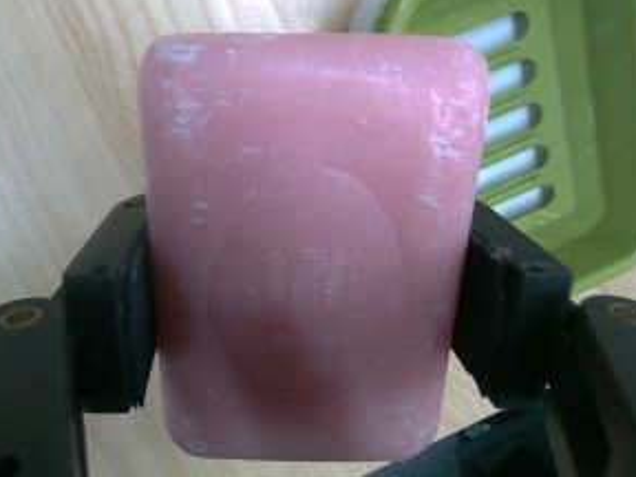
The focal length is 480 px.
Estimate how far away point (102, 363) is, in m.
0.073
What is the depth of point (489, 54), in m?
0.177
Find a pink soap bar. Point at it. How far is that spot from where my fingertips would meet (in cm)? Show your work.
Where the fingertips would meet: pixel (306, 248), depth ≈ 11.2 cm
Pink soap bar: pixel (312, 131), depth ≈ 7.3 cm
Ahead = object depth - fingertip depth = 7.3 - 11.2 = -3.9 cm
Right of the fingertips ≈ -0.2 cm
Down from the fingertips ≈ -2.1 cm
Total distance = √(ahead² + right² + down²) = √((-3.9)² + (-0.2)² + (-2.1)²) = 4.4 cm
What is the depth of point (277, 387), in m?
0.087
